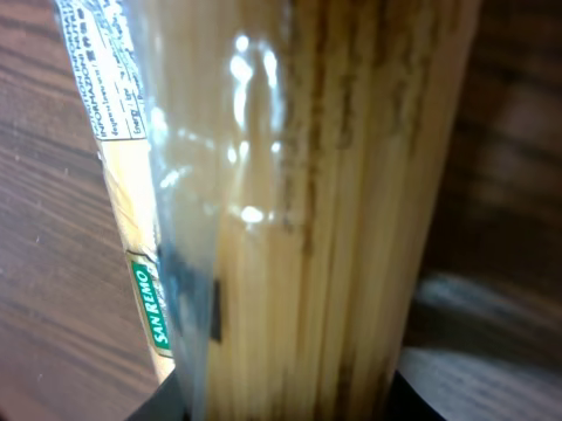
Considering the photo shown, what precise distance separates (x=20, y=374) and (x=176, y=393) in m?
0.255

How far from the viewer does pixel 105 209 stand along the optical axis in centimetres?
12.7

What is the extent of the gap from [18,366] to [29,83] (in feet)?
0.692

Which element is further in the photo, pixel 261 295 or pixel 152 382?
pixel 152 382

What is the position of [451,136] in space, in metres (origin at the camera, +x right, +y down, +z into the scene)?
(0.031, -0.013, 0.068)

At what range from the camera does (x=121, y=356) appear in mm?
169

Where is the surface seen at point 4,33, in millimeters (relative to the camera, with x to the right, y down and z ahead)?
(-84, -54, 114)

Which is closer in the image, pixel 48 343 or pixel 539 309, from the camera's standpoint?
pixel 539 309

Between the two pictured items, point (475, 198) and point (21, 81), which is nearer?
point (475, 198)

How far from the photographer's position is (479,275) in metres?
0.077

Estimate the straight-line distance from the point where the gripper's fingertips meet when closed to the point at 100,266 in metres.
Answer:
0.087

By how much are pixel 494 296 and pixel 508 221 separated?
0.057 ft

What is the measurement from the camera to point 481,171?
6.8cm

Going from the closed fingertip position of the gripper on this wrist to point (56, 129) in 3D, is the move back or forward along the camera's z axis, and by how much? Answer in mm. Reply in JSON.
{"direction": "forward", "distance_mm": 26}

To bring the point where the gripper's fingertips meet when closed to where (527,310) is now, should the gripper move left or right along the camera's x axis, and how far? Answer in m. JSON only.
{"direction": "right", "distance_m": 0.049}

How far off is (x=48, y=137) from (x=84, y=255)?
0.047m

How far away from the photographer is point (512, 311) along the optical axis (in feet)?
0.252

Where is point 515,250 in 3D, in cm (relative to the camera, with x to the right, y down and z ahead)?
(4.5, 0.8, 7.2)

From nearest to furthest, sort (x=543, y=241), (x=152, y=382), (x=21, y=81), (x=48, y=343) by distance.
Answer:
(x=543, y=241) → (x=21, y=81) → (x=152, y=382) → (x=48, y=343)

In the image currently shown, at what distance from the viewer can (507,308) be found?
0.253 feet

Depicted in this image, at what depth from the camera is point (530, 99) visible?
0.198 feet

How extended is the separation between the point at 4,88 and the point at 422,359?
15.2 cm

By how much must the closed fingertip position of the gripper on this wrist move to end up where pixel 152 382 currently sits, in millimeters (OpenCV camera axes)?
(-57, 41, 71)

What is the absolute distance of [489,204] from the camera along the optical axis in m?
0.070

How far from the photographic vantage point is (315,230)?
0.169 feet

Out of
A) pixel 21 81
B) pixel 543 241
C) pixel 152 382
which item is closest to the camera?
pixel 543 241
